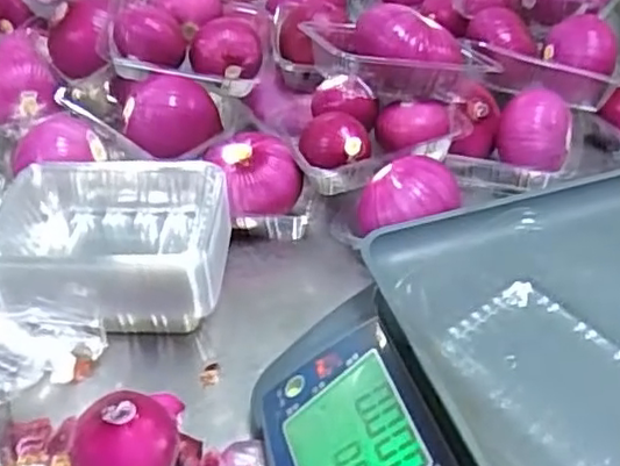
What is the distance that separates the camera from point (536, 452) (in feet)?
1.266

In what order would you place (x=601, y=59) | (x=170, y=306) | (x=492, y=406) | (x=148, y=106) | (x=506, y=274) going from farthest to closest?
(x=601, y=59) > (x=148, y=106) > (x=170, y=306) > (x=506, y=274) > (x=492, y=406)

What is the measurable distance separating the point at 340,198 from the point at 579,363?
315 mm

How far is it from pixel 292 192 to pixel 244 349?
165 millimetres

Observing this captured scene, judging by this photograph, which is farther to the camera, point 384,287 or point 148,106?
point 148,106

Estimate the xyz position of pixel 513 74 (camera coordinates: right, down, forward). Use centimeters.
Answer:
(21.7, -16.8, 74.5)

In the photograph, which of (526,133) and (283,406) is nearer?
(283,406)

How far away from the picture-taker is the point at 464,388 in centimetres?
41.5

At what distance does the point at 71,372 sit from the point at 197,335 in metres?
0.105

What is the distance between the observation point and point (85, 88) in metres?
0.821

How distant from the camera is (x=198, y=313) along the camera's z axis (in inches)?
22.75

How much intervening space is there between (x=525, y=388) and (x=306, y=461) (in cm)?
15.0

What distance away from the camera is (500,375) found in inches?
16.52

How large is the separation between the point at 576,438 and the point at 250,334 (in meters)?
0.297

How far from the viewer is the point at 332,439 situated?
0.468 metres

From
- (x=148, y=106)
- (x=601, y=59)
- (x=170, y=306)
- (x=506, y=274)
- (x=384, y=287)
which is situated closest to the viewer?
(x=384, y=287)

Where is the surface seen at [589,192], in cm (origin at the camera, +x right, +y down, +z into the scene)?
(20.8, -3.1, 53.0)

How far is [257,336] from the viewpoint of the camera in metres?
0.607

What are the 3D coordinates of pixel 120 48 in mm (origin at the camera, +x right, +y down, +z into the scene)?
(-186, -181, 686)

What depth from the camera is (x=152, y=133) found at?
0.679m

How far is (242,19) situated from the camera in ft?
2.454

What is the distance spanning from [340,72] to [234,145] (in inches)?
5.32
